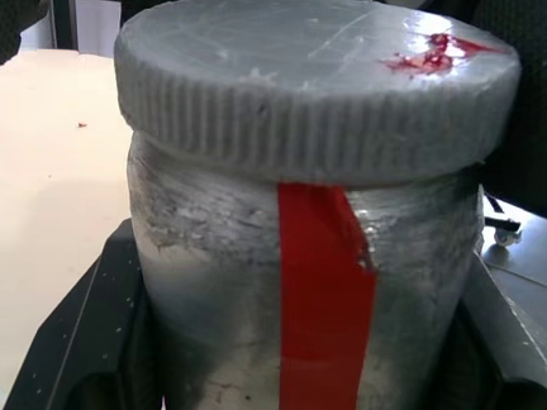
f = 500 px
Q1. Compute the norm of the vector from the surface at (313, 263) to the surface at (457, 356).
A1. 0.026 m

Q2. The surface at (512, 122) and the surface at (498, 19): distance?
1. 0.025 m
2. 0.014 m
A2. 2.

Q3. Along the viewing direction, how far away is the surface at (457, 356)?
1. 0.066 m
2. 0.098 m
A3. 1.

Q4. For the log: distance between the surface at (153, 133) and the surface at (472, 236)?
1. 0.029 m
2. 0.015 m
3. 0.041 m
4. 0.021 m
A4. 3.

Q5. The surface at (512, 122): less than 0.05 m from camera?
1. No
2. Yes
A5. 1.

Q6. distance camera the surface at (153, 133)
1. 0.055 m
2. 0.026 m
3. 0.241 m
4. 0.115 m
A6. 1.

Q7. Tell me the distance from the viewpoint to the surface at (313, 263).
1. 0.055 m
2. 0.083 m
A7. 1.

